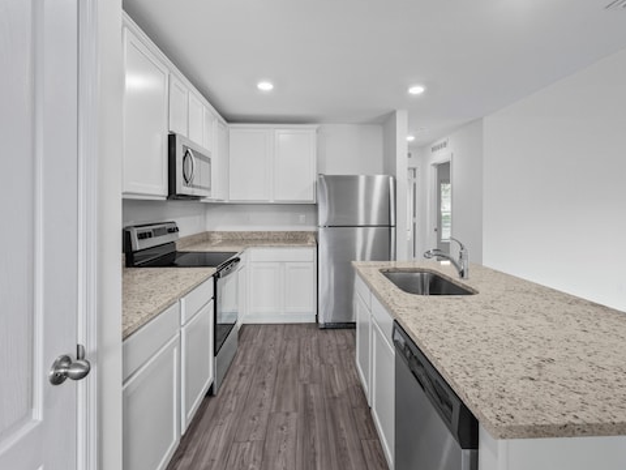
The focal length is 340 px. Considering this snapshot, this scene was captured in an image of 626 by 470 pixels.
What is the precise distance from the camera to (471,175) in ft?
15.9

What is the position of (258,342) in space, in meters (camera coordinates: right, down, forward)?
(-0.53, 1.08, 3.50)

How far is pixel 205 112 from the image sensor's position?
3.32 meters

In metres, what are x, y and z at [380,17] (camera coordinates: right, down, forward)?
(0.41, -1.33, 2.04)

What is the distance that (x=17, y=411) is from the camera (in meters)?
0.72

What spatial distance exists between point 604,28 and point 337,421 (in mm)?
3061

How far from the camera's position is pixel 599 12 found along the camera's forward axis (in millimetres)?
1947

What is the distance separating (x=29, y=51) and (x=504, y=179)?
16.1ft

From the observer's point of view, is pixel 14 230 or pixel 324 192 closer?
pixel 14 230

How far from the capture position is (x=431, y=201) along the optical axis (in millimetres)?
6446

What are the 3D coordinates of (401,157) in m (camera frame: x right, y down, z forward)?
(1.07, -0.94, 4.05)

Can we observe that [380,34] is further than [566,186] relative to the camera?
No

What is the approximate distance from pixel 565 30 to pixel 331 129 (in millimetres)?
2906

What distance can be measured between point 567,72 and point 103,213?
3648mm

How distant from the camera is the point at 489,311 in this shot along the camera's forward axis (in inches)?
52.3

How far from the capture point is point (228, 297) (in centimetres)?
287

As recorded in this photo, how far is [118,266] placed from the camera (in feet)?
3.65

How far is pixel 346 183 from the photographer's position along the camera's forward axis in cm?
391

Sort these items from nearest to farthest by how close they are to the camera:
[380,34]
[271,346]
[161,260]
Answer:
1. [380,34]
2. [161,260]
3. [271,346]

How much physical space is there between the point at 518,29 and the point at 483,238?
287 cm

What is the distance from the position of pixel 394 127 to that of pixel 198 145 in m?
2.34

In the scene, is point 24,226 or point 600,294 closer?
point 24,226

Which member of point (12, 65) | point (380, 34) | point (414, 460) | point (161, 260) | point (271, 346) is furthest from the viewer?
point (271, 346)
